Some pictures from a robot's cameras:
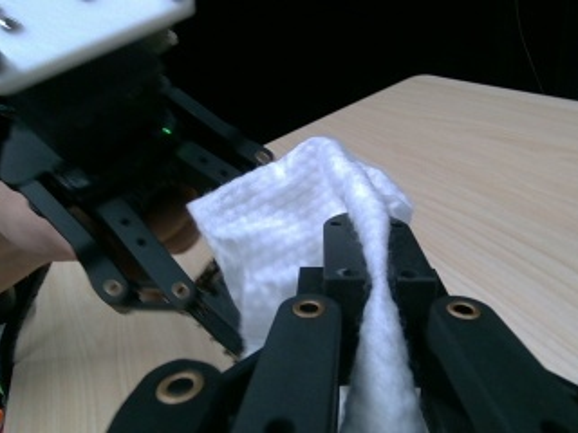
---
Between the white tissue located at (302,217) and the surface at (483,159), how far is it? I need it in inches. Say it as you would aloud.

twelve inches

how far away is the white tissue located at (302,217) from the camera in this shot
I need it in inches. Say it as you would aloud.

five inches

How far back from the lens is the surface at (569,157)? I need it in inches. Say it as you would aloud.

thirteen inches

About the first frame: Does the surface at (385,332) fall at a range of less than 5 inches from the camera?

yes

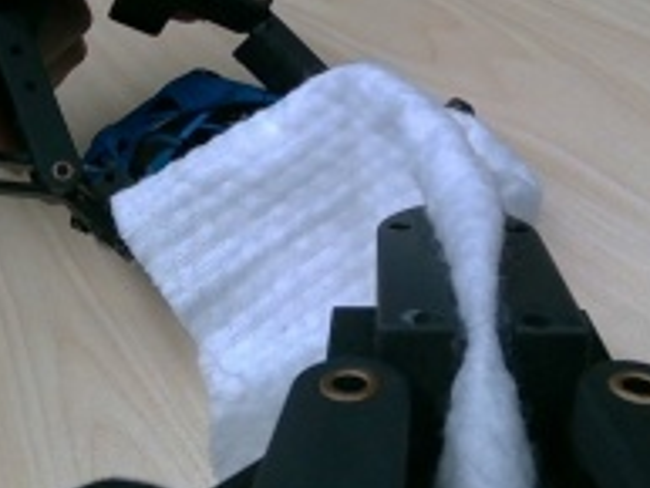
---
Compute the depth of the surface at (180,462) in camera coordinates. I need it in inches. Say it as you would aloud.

eight inches

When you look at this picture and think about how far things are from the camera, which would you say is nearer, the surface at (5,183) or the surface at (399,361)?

the surface at (399,361)

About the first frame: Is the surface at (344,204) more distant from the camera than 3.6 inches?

yes

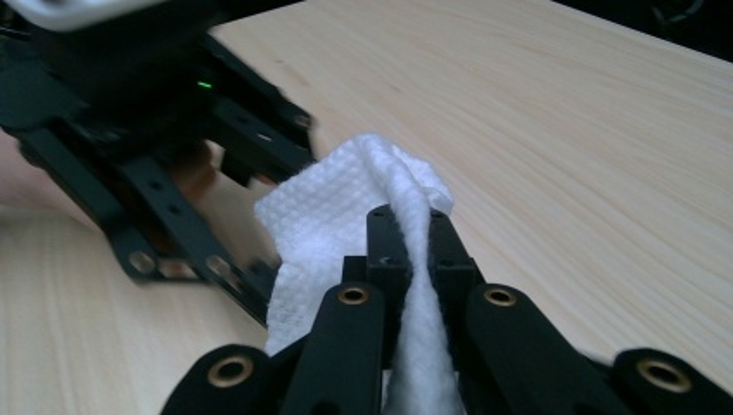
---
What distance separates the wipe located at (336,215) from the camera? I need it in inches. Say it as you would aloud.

five inches

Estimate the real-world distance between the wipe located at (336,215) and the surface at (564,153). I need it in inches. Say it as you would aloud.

eight inches

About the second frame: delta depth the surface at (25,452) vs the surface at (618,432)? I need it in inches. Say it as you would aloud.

six inches

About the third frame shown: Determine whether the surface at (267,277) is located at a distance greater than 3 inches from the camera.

yes

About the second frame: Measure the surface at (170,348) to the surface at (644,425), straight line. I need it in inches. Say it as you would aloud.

seven inches

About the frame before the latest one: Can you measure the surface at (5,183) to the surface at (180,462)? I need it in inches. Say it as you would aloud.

three inches

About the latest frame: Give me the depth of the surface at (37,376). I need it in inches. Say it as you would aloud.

seven inches

